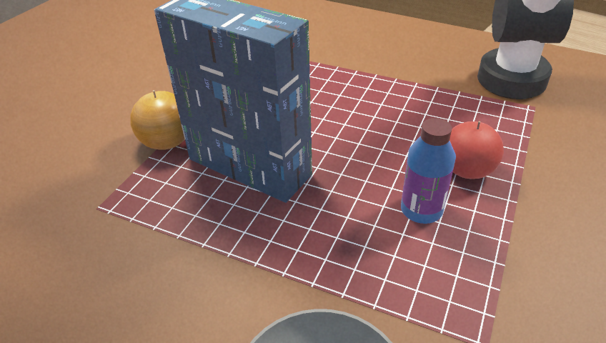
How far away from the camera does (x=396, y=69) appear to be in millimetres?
831

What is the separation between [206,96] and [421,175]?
0.834 feet

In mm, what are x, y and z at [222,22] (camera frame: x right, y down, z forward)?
(-80, -149, 506)

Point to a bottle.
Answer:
(428,173)

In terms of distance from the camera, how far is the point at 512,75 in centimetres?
74.3

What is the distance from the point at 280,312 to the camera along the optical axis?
1.644 feet

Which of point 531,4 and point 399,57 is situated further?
point 399,57

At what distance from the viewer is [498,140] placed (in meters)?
0.60

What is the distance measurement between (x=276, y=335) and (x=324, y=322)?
4.5cm

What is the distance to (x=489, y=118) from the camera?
72.3 centimetres

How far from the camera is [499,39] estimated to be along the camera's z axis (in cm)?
71.7

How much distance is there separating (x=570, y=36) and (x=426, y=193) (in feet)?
4.53

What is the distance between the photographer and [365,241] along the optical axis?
1.848 feet

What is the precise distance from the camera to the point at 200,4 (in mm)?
539

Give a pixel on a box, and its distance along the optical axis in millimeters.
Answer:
[241, 90], 533 millimeters

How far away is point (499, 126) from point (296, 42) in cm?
35.7

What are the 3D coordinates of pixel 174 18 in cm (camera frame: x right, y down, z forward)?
(-13.4, -15.9, 52.6)

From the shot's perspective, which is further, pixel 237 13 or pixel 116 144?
pixel 116 144

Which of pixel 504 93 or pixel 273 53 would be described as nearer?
pixel 273 53
